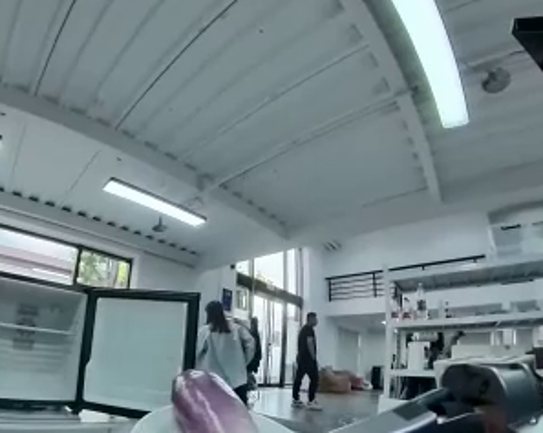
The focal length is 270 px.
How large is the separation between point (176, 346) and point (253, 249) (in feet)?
12.07

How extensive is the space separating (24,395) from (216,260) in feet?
13.81

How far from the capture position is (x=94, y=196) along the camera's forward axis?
3.11 m

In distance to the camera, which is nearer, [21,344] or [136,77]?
[21,344]

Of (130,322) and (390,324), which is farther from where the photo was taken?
(390,324)

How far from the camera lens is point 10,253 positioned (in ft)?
8.81

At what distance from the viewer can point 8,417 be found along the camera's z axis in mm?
417

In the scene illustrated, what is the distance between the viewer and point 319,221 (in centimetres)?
408.0

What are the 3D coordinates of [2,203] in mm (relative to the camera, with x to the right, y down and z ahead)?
(-3337, -456, 2557)

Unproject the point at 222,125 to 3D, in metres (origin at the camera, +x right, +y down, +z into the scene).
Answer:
(-0.386, -0.800, 2.487)

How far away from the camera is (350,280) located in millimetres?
5615

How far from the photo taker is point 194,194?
128.67 inches

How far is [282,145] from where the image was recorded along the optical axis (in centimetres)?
275.7

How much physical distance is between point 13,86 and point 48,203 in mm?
2049

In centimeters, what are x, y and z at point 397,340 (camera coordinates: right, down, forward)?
(140.1, 118.4, 284.5)

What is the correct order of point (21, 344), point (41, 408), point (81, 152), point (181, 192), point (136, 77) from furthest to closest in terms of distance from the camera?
point (181, 192) > point (81, 152) > point (136, 77) > point (21, 344) > point (41, 408)

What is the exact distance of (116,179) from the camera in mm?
2365

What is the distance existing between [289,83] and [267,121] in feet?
1.36

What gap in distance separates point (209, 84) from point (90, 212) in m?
2.60

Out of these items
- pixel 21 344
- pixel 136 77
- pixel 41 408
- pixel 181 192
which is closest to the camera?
pixel 41 408

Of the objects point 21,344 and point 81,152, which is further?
point 81,152

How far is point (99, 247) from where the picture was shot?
12.379ft

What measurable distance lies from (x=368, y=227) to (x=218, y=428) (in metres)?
3.75
